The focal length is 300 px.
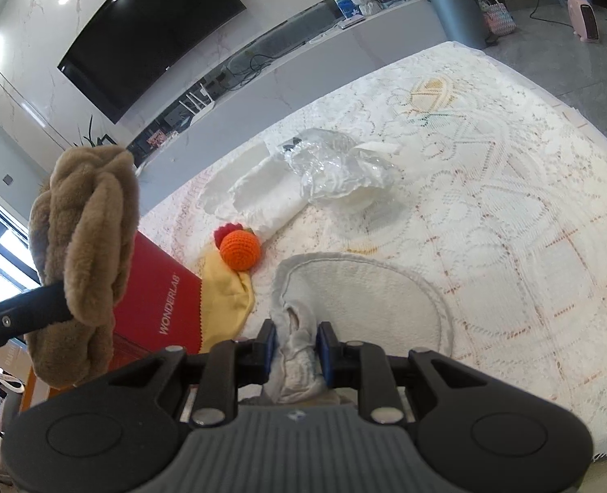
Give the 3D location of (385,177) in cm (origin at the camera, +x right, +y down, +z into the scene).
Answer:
(6.7, -5.7, 23.9)

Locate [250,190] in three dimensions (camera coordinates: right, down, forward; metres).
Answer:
(-0.061, -0.064, 0.341)

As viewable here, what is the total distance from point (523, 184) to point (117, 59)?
2184mm

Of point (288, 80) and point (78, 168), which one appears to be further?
point (288, 80)

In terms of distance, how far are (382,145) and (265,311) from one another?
223mm

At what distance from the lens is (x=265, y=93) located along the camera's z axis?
1.591m

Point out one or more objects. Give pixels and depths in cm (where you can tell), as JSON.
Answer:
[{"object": "plush", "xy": [86, 243], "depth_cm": 9.8}, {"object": "orange knitted ball", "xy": [240, 251], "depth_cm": 29.9}, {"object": "folded white cloth", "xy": [259, 202], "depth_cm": 33.8}, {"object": "round white cloth", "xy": [364, 296]}, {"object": "red box", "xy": [157, 304], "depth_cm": 25.3}, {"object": "yellow cloth", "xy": [226, 304], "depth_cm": 29.5}]

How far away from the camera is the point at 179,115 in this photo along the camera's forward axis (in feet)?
6.152

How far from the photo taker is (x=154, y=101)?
5.851ft

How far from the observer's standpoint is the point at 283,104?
1640mm

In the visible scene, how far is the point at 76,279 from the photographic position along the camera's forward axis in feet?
0.303

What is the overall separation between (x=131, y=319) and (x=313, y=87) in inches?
65.72

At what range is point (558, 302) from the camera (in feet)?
0.450

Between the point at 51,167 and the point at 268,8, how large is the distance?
236.1 cm

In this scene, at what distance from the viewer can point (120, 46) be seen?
135.4cm

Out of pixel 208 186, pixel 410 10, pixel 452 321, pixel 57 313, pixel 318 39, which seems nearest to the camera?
pixel 57 313

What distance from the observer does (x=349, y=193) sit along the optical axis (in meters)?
0.240
